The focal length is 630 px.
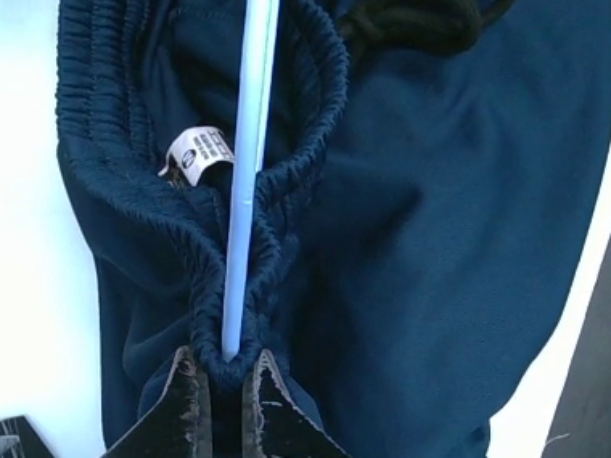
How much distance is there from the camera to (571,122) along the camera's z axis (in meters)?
0.27

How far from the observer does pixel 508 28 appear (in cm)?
26.4

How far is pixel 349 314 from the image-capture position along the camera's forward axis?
0.26 meters

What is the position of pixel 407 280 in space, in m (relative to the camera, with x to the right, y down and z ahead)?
(0.039, 0.021, 0.251)

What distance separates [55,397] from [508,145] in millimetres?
243

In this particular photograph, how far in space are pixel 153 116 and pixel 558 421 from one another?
0.23 metres

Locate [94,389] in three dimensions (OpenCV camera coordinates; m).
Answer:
(-0.107, 0.081, 0.302)

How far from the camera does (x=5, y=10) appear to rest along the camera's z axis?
318 millimetres

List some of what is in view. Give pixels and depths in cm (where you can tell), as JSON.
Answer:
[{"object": "hanger rod", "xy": [258, 95]}, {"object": "fabric", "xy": [442, 224], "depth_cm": 25.4}, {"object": "white label", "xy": [198, 151], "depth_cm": 25.9}]

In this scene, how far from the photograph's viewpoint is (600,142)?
0.893 ft

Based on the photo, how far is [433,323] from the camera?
9.82 inches

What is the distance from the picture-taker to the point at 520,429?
0.932 ft

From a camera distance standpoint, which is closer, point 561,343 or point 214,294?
point 214,294

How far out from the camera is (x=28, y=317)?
1.008 ft

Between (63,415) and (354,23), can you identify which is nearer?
(354,23)

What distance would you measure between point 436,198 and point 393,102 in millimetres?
44

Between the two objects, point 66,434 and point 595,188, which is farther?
point 66,434
